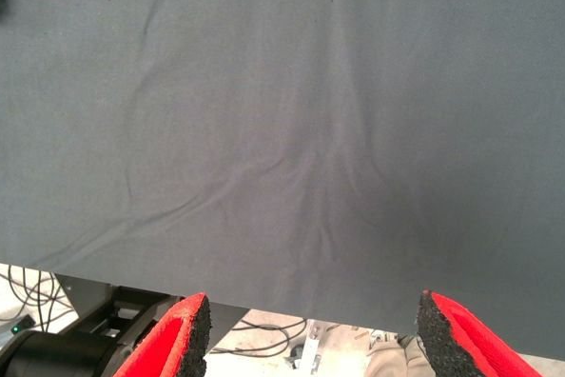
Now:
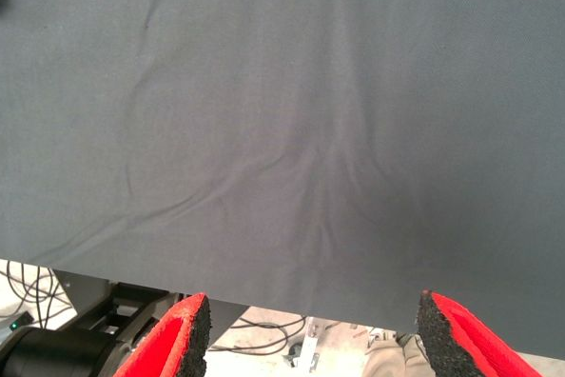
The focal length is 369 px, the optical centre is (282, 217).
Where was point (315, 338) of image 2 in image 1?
[316, 340]
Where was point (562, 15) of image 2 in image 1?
[559, 17]
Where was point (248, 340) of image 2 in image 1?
[250, 342]
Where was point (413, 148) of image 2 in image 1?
[412, 151]
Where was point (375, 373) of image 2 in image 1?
[376, 375]
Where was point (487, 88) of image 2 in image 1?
[485, 90]
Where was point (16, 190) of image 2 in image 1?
[17, 195]
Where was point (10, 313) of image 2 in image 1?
[12, 317]
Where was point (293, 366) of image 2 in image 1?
[294, 367]
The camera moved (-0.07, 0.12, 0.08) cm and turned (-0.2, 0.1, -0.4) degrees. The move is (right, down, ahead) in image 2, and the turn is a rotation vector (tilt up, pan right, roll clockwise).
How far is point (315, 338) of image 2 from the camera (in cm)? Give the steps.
Match in image 1: (316, 340)
Lens distortion: small
With the camera's turn undone = (316, 340) rotated by (0.2, -0.1, 0.4) degrees = (314, 339)
Disparity in x = 314 - 315 = -1 px, too small to triangulate
Depth ≈ 129.4 cm
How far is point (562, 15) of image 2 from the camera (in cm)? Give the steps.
Match in image 1: (559, 17)
Lens distortion: small
With the camera's turn undone = (559, 17) rotated by (0.2, -0.1, 0.4) degrees = (560, 18)
Disparity in y = 18 - 15 = 3 px, too small to triangulate
Depth ≈ 24.3 cm
